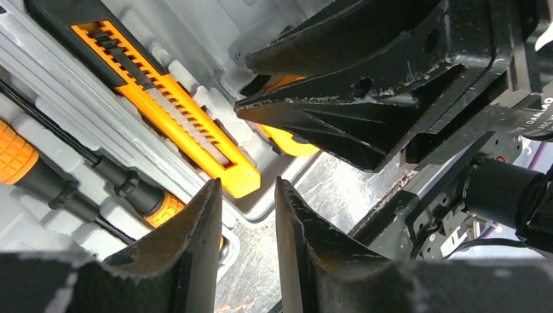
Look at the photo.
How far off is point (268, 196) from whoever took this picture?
Its depth is about 9.9 in.
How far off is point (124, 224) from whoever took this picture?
Its depth is about 7.8 in.
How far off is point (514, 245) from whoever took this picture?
Its depth is about 17.1 in.
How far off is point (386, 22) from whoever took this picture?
Its depth is about 6.5 in.
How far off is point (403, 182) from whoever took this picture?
Its depth is about 14.6 in.
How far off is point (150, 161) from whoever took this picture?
Its depth is about 7.6 in.
